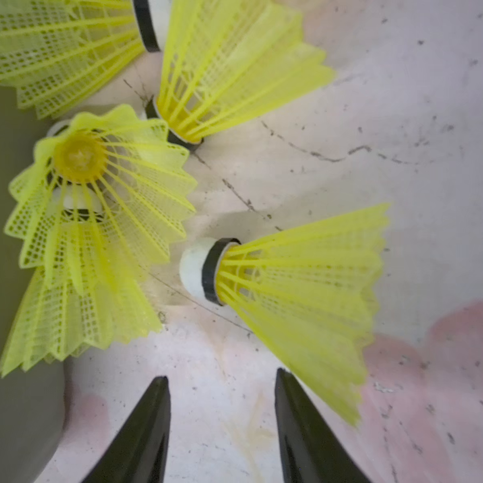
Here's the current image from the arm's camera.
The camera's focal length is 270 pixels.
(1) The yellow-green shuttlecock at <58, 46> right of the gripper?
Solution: Nope
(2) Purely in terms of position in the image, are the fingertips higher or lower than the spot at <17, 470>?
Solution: Higher
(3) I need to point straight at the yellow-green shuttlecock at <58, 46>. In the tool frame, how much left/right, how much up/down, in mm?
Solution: Left 62mm, up 102mm
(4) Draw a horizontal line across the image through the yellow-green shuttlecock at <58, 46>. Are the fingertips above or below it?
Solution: Below
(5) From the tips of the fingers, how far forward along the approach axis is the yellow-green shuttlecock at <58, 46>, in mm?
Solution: About 58mm
